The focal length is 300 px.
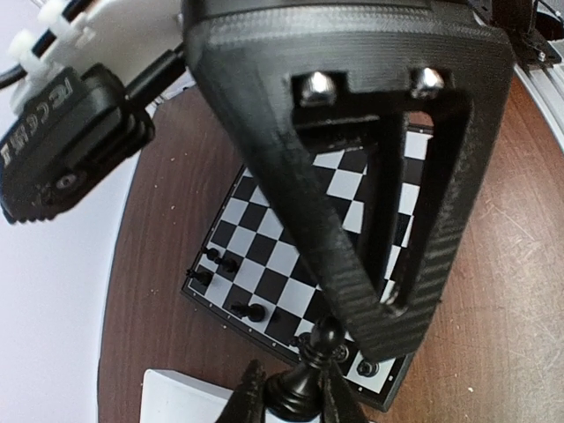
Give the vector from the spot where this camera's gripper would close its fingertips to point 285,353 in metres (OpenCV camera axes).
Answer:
(-0.005, 0.076, 0.173)

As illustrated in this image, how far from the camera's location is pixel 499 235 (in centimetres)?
23.1

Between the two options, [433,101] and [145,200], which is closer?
[433,101]

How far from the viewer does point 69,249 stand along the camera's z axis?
44.0 cm

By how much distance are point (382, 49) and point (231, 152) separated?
419 millimetres

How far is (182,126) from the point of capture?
1.804 feet

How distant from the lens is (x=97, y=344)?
443 mm

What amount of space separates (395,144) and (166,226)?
1.375 feet

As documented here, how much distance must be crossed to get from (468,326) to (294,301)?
0.545ft

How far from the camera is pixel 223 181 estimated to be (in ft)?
1.385

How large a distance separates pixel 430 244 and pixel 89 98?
0.294 ft

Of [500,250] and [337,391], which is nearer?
[337,391]

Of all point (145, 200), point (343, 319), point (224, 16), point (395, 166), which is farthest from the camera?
point (145, 200)

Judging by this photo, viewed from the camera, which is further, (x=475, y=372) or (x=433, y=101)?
(x=475, y=372)

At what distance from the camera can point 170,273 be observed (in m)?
0.401

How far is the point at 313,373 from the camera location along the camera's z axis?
0.254ft

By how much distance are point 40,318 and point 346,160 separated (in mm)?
535

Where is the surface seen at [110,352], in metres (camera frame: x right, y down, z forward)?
(-0.301, 0.221, 0.402)

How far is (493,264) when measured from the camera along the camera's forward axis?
0.225 metres

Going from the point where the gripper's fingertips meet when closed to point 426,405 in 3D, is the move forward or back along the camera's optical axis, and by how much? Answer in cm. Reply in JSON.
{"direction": "forward", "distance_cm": 11.1}

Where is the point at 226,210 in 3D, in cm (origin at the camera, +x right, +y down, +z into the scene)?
(-8.2, -1.2, 37.4)

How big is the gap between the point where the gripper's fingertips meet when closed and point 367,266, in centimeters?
4.6

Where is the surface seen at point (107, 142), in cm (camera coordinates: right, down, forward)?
(-5.2, -2.2, 7.2)

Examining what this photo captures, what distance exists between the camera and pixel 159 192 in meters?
0.495

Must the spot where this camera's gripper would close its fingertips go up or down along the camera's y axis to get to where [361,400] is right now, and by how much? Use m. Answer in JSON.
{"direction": "down", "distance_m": 0.102}

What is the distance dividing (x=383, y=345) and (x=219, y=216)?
33.2 centimetres

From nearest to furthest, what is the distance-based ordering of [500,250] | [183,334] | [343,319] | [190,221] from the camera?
[343,319]
[500,250]
[183,334]
[190,221]
